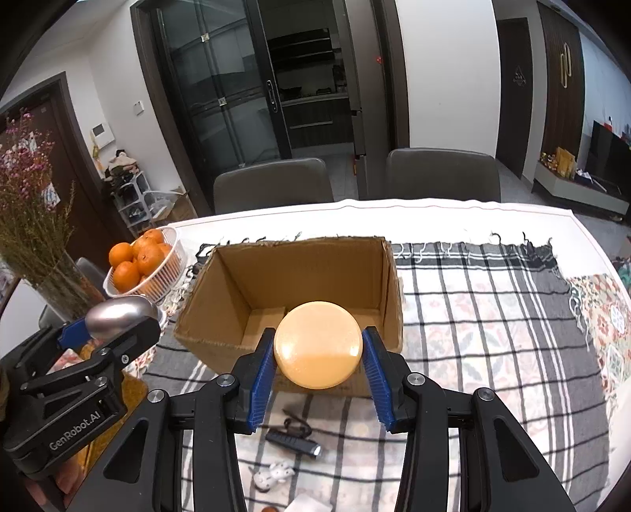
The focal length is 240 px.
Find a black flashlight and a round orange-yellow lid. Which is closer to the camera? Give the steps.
Black flashlight: pixel (294, 440), depth ≈ 23.7 cm
Round orange-yellow lid: pixel (318, 345), depth ≈ 10.1 cm
Compare the depths: 10.1 < 23.7
Closer to the camera: round orange-yellow lid
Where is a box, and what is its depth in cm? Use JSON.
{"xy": [221, 275], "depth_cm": 32.5}
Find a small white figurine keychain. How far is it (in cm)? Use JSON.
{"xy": [271, 475], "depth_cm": 21.0}
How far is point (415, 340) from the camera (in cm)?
33.0
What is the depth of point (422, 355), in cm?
31.2
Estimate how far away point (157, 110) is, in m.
1.078
